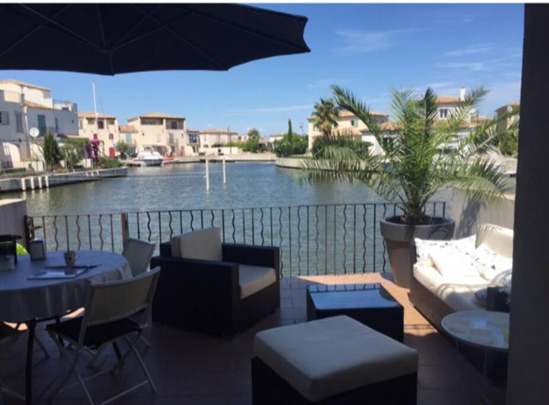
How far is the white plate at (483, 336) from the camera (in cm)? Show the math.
Edge pixels: (466, 335), (497, 337)
True size ~ 16.5 cm
Size in the image = sqrt((497 - 466)**2 + (337 - 335)**2) = 31 px
Focal length ~ 410 px
Depth = focal length * true size / size in the image = 410 * 16.5 / 31 = 218.2 cm
